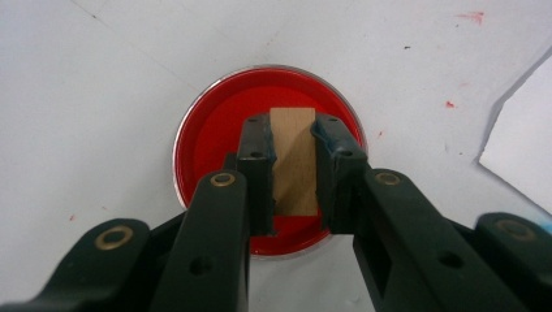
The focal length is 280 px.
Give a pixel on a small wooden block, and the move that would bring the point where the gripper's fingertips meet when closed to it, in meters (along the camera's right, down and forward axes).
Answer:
(296, 161), offset (0.002, 0.007, -0.008)

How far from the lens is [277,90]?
11.7 centimetres

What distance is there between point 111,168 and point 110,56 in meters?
0.054

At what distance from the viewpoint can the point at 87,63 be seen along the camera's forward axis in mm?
136

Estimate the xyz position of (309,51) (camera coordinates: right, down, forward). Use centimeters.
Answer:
(1.5, -4.9, 13.1)

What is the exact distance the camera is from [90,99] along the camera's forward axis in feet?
0.441

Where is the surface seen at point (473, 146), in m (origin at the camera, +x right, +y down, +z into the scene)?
(0.087, -0.004, 0.124)

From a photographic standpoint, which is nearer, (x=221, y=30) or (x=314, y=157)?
(x=314, y=157)

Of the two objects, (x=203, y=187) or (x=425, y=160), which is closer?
(x=203, y=187)

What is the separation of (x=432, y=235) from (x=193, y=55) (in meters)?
0.123

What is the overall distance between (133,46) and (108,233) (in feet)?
0.353

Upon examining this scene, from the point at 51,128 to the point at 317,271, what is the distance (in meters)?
0.141

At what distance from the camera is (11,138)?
0.135m

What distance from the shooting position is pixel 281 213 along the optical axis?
0.104 meters

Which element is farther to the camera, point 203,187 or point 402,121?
point 402,121

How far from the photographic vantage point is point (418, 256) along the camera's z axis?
2.04 inches

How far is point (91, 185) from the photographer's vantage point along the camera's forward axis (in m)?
0.131

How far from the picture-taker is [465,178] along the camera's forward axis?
0.403ft
